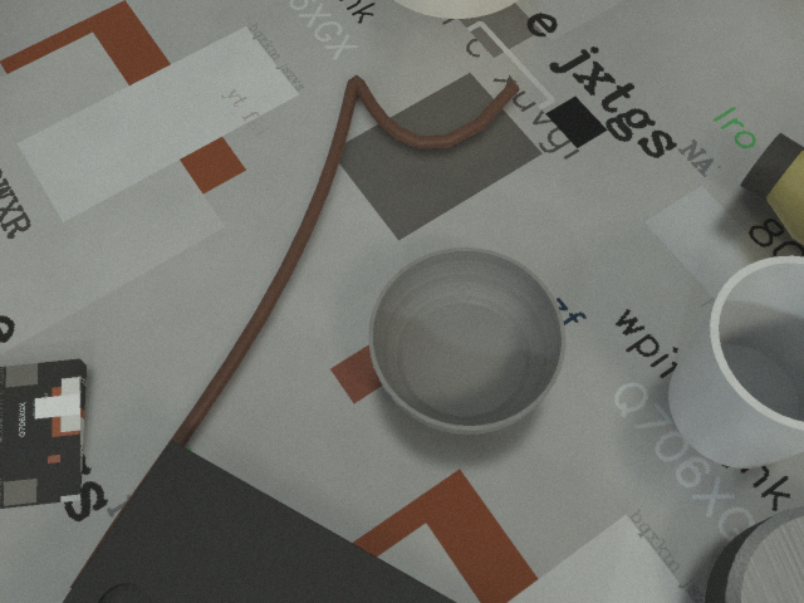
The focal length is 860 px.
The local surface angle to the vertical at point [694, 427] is 5°.
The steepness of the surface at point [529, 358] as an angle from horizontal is 47°.
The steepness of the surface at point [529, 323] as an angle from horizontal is 55°.
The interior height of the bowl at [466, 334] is 28 mm.
